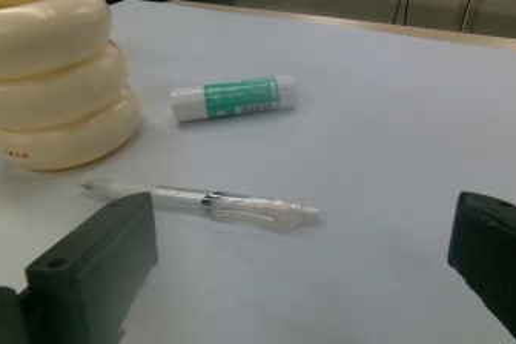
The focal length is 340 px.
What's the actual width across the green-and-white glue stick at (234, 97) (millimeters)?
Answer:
24 millimeters.
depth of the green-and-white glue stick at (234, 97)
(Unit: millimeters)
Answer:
253 millimeters.
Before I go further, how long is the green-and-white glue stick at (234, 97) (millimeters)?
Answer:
93 millimeters.
